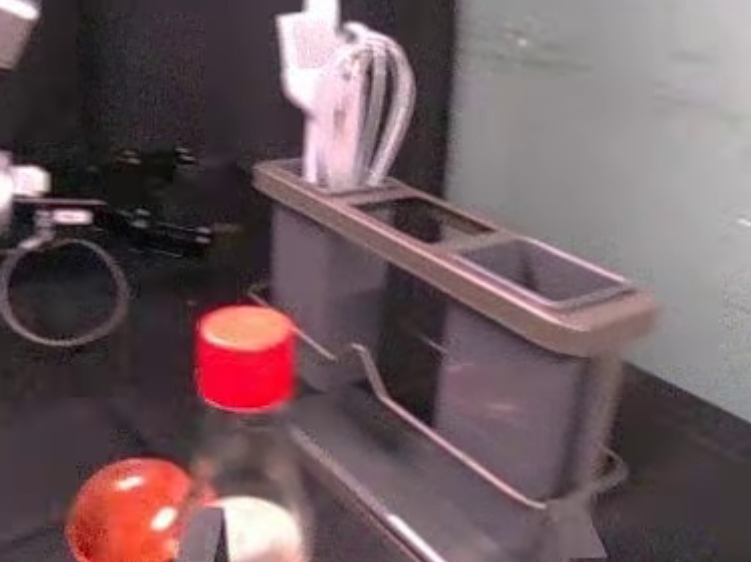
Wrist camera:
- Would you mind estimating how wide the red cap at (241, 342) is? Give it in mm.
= 30
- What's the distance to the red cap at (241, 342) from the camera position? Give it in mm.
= 238
